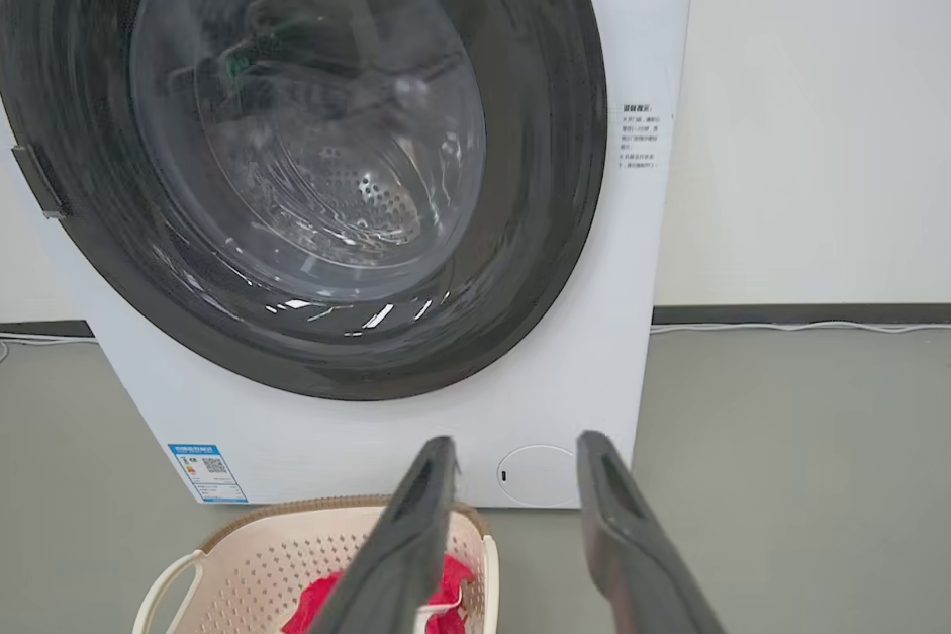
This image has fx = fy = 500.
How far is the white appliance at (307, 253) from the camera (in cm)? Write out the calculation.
Real span ≈ 58.7 cm
Opposite edges: (51, 253), (656, 253)
Span in the image = 656 - 51 = 605 px
Depth = focal length × real span / span in the image = 500 × 58.7 / 605 = 48.5 cm
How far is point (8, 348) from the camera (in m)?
1.232
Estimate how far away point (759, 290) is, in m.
0.972
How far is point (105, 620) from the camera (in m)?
0.602
